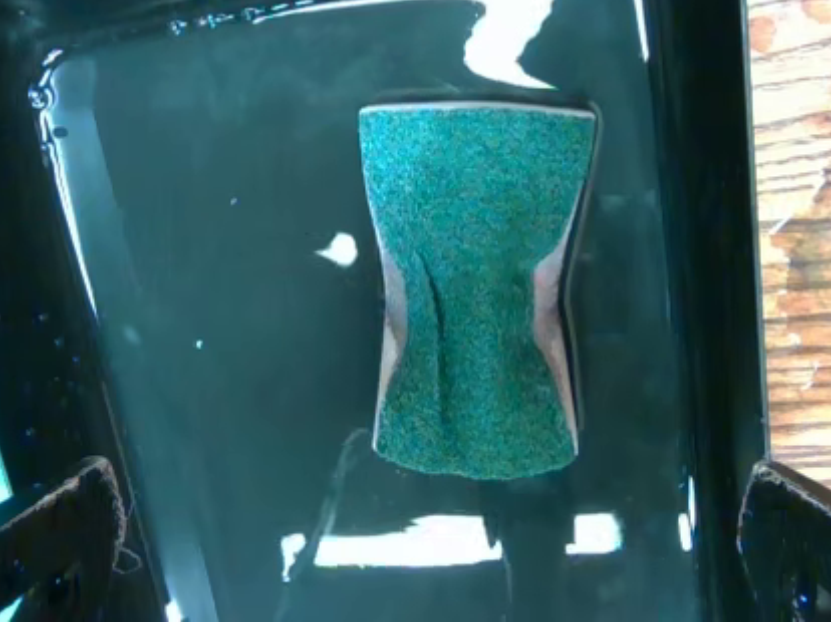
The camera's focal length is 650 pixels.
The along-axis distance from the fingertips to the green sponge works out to 6.7 centimetres.
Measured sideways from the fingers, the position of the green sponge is 1.1 centimetres right.
